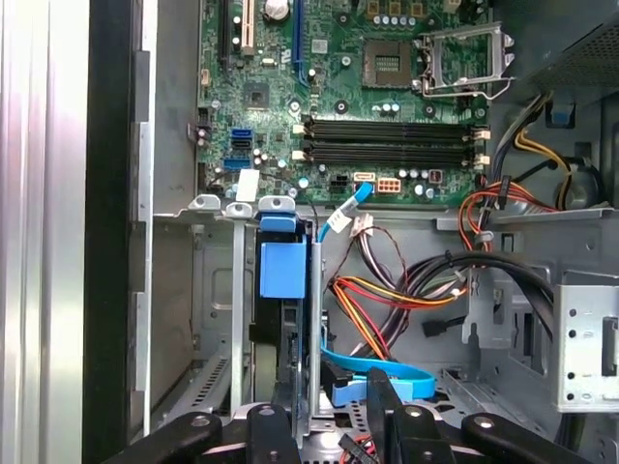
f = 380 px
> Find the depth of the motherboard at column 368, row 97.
32.1 centimeters
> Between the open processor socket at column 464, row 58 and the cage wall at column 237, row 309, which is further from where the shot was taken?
The open processor socket
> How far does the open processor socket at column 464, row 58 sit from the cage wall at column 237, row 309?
28.2 centimeters
